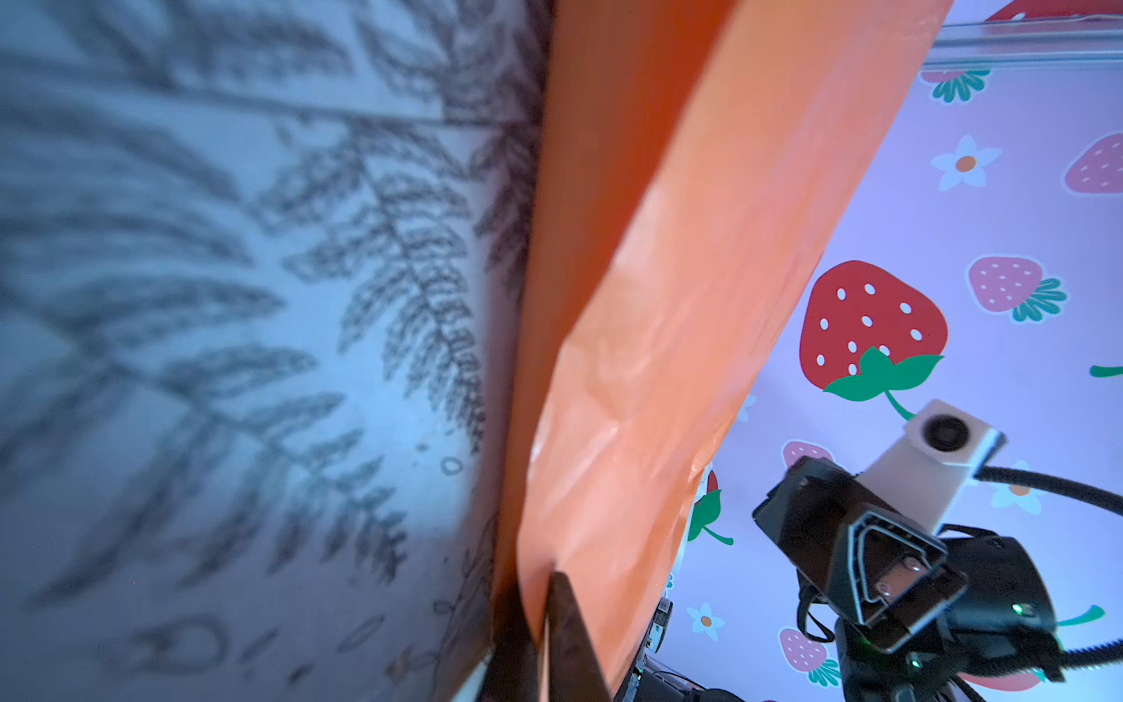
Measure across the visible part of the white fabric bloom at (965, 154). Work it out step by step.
True size ≈ 5.8 cm
Endpoints: (963, 137), (969, 184)
Size in pixels = √((969 - 963)² + (184 - 137)²) = 47 px
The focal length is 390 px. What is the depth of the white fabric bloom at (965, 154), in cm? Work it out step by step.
Depth = focal length · true size / size in pixels = 390 · 5.8 / 47 = 48.1 cm
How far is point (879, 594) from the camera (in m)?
0.226
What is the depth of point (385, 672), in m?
0.059
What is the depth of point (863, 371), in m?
0.573
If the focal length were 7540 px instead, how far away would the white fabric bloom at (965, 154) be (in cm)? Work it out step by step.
Depth = focal length · true size / size in pixels = 7540 · 5.8 / 47 = 930.5 cm
